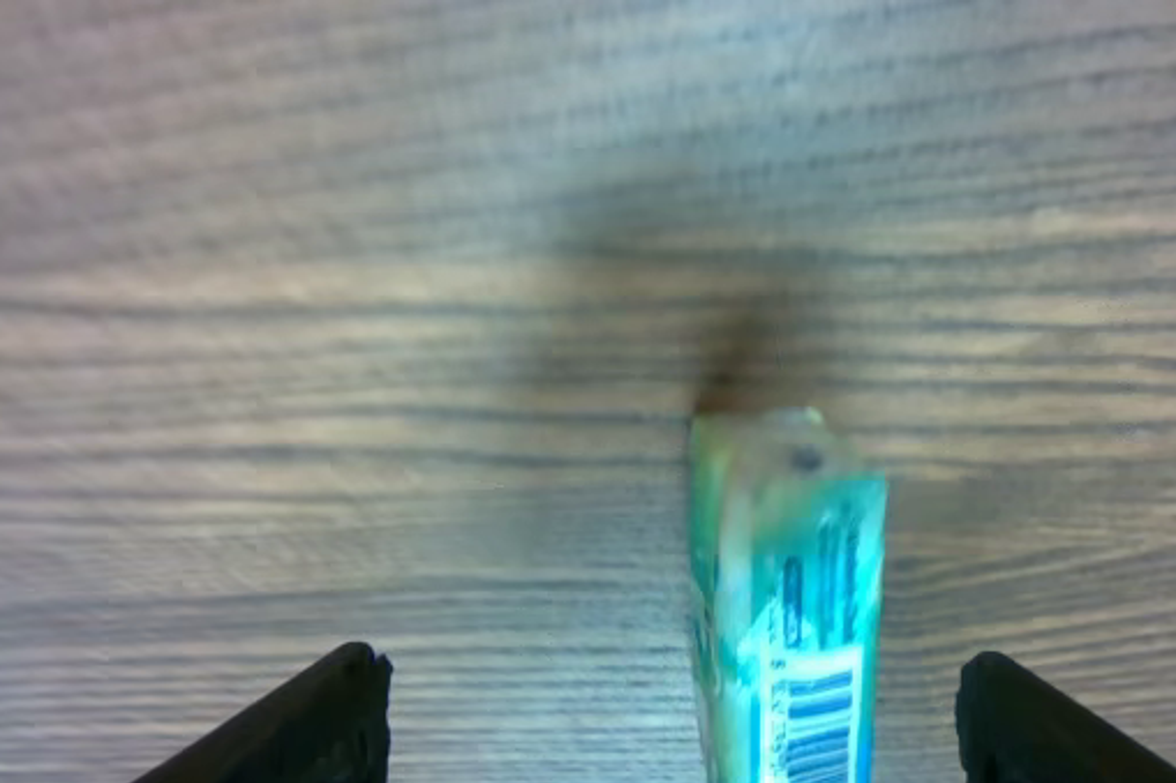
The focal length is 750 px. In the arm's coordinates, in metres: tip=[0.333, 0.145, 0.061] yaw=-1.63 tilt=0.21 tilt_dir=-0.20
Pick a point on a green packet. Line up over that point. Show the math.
Green packet: at (784, 493)
Where the gripper would land: (685, 503)
Gap right in the picture ~ 0.014 m
Gap up in the picture ~ 0.021 m
Picture right, in the arm's axes = (cos(yaw), sin(yaw)) = (cos(-1.63), sin(-1.63)) = (-0.059, -0.998)
Picture up, in the arm's axes = (-sin(yaw), cos(yaw)) = (0.998, -0.059)
Move = gap right * picture right + gap up * picture up = 0.014 * (-0.059, -0.998) + 0.021 * (0.998, -0.059) = (0.020, -0.015) m
New position = tip + move = (0.333, 0.145) + (0.020, -0.015) = (0.353, 0.130) m
Distance to move = sqrt(0.020**2 + (-0.015)**2) = 0.025 m
Lined up to begin with (within 0.02 m)? 0.025 >= 0.02, so no
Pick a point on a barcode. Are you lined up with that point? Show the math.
Barcode: at (816, 689)
Where the gripper would land: (685, 503)
Gap right in the picture ~ 0.019 m
Gap up in the picture ~ -0.009 m
Picture right, in the arm's axes = (cos(yaw), sin(yaw)) = (cos(-1.63), sin(-1.63)) = (-0.059, -0.998)
Picture up, in the arm's axes = (-sin(yaw), cos(yaw)) = (0.998, -0.059)
Move = gap right * picture right + gap up * picture up = 0.019 * (-0.059, -0.998) + (-0.009) * (0.998, -0.059) = (-0.010, -0.018) m
New position = tip + move = (0.333, 0.145) + (-0.010, -0.018) = (0.323, 0.127) m
Distance to move = sqrt((-0.010)**2 + (-0.018)**2) = 0.021 m
Lined up (within 0.02 m)? 0.021 >= 0.02, so no
